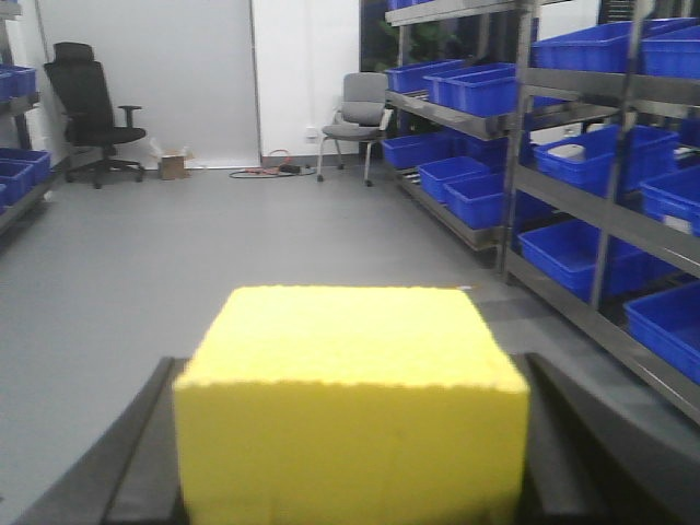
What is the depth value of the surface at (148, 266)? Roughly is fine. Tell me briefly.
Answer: That's 2.8 meters.
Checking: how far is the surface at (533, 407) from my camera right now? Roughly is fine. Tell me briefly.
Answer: Approximately 0.1 meters.
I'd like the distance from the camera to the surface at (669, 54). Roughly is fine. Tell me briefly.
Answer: Around 1.5 meters.
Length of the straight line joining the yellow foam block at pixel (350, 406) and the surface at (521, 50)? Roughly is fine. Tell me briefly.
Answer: Estimated: 2.4 meters.
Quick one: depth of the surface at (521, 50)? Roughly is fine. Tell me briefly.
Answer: I'd estimate 2.2 meters.
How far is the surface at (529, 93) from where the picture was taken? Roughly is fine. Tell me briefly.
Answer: Somewhere near 2.3 meters.
